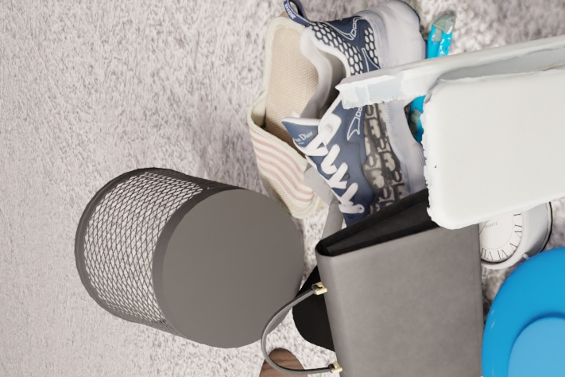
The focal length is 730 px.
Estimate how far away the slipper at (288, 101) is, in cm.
79.8
